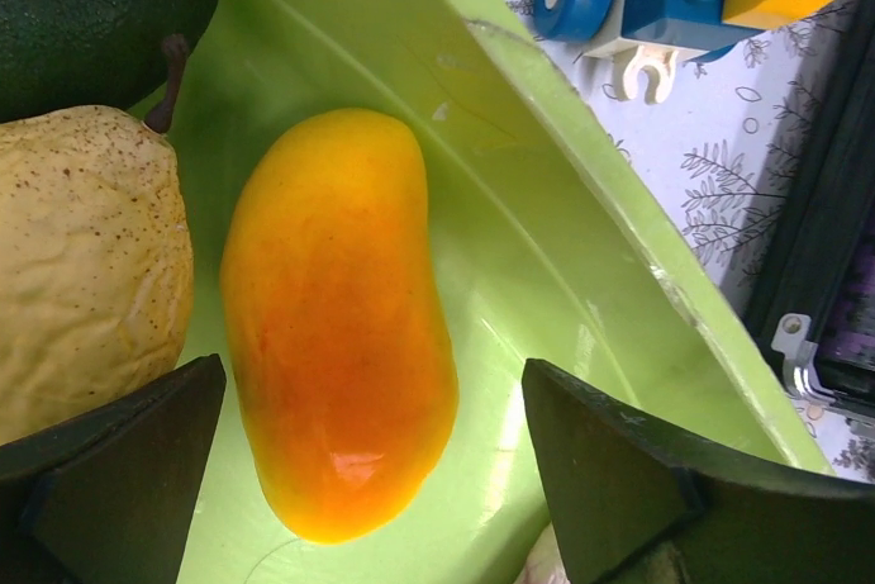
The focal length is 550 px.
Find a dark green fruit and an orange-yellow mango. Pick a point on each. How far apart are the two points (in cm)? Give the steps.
Dark green fruit: pixel (5, 42), depth ≈ 10.6 cm
Orange-yellow mango: pixel (339, 322), depth ≈ 12.5 cm
Difference in the image plane ≈ 8.6 cm
Depth difference = 12.5 - 10.6 = 1.9 cm
Total distance = sqrt(difference in the image plane^2 + depth difference^2) = sqrt(8.6^2 + 1.9^2) = 8.8 cm
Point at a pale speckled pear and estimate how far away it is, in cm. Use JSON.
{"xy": [5, 270], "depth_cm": 9.6}
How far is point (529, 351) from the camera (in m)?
0.19
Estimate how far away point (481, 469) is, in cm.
19.8
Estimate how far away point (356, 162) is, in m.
0.13
